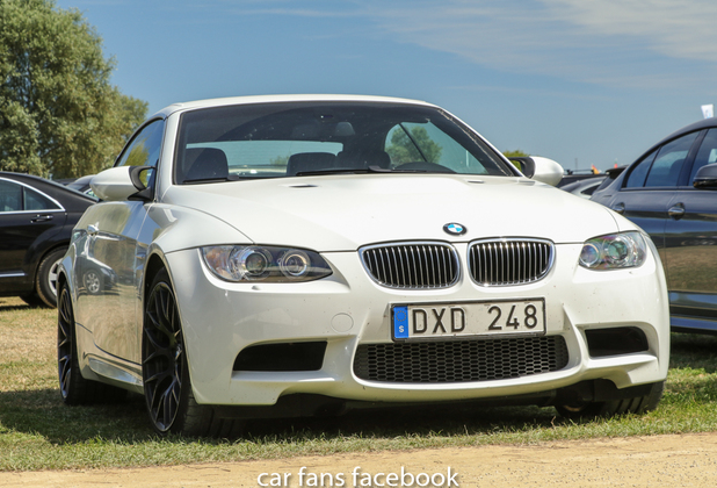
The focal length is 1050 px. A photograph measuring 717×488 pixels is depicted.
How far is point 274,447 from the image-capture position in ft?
13.7

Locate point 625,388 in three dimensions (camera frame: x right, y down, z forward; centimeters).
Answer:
(119, 64, 464)

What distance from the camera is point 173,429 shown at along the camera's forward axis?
456cm

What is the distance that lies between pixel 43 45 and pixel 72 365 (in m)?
46.6

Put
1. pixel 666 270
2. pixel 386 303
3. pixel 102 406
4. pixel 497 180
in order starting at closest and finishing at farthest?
pixel 386 303, pixel 497 180, pixel 102 406, pixel 666 270

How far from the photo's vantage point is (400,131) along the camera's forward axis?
5780 millimetres

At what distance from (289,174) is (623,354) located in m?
1.89

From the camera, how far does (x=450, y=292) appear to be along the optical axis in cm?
415

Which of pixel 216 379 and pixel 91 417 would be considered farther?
pixel 91 417

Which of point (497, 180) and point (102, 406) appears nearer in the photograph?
point (497, 180)

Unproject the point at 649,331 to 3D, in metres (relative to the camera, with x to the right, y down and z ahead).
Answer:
(1.26, 0.38, 4.54)

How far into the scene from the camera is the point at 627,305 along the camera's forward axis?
442 centimetres

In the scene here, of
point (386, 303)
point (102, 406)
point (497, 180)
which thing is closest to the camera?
point (386, 303)

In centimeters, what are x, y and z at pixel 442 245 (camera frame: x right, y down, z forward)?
(34, 1, 420)

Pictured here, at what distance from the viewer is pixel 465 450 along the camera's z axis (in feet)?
13.2

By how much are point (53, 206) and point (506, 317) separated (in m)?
9.82

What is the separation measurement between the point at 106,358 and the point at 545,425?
2394 millimetres

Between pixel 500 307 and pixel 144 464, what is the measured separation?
59.8 inches

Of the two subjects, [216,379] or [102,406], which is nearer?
[216,379]

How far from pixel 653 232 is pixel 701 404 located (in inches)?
100

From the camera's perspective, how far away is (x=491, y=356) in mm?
4310

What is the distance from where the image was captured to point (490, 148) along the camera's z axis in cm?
591

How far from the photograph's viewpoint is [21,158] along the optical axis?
49.8 m
